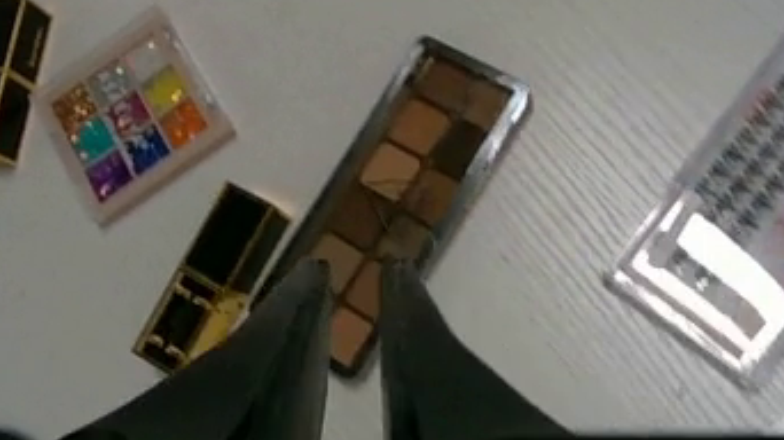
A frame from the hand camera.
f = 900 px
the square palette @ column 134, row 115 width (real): 0.069 m
